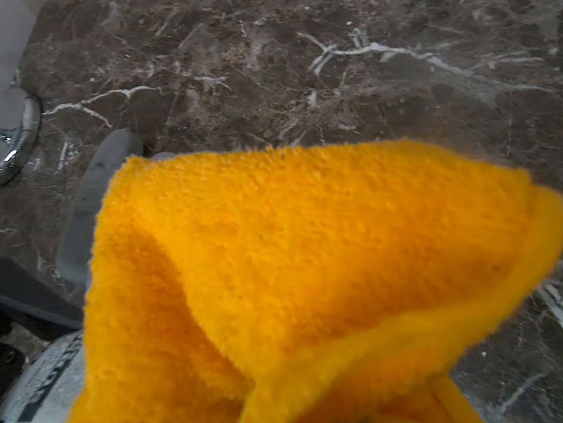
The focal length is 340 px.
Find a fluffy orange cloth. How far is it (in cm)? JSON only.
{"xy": [303, 278], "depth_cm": 7.4}
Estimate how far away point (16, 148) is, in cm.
49.5
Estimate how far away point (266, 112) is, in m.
0.340
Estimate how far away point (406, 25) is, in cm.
29.9
